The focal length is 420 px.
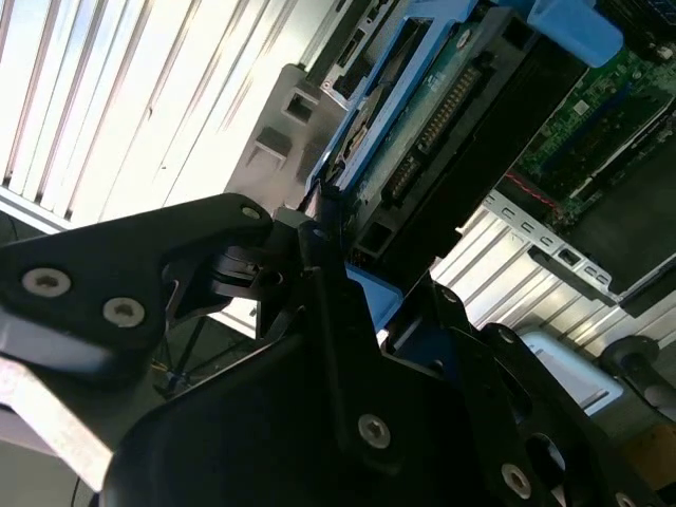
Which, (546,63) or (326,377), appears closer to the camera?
(326,377)

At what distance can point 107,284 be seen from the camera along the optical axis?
0.074m

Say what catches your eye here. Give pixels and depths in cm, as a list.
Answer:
- disk (445,106): 11.2 cm

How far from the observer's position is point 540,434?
0.096m

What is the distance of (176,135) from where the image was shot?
0.488 m

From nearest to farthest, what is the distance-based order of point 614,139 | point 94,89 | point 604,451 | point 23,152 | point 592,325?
1. point 604,451
2. point 614,139
3. point 94,89
4. point 23,152
5. point 592,325

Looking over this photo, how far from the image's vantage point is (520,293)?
58.5cm

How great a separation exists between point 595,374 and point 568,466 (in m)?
0.640

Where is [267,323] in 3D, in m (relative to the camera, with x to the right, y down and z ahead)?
(-0.018, 0.020, 0.111)

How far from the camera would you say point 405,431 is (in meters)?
0.071

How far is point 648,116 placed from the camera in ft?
1.235

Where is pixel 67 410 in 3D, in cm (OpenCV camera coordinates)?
(-4.1, 2.4, 6.3)

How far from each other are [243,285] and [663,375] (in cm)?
82.6

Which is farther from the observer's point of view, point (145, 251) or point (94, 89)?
point (94, 89)

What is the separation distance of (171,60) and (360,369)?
46.7 cm

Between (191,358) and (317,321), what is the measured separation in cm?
166.4

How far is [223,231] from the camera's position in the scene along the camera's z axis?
102 millimetres

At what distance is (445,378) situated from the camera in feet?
0.314
